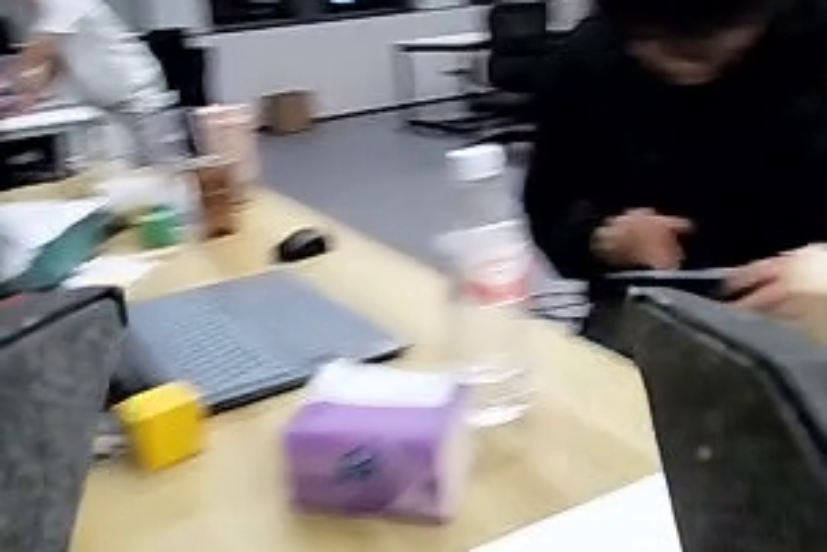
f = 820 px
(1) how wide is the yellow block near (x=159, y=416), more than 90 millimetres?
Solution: no
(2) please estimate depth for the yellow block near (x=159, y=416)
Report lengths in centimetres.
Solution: ~62.3 centimetres
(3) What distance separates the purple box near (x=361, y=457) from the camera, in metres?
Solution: ~0.543 metres
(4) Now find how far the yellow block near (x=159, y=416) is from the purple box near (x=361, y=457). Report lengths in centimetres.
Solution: ~17.2 centimetres
